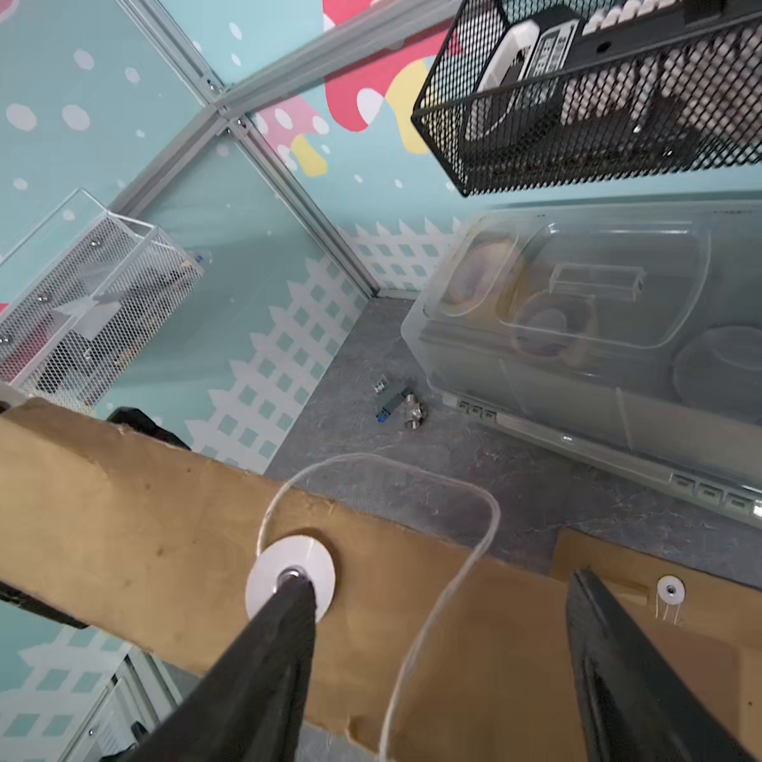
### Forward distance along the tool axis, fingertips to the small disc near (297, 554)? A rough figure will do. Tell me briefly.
About 23 mm.

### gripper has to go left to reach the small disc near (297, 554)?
Yes

